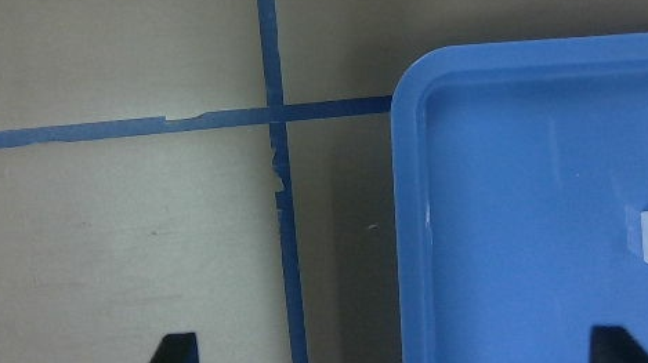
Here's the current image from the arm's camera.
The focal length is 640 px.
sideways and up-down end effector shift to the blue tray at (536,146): 104mm to the right; 12mm up
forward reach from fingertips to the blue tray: 228mm
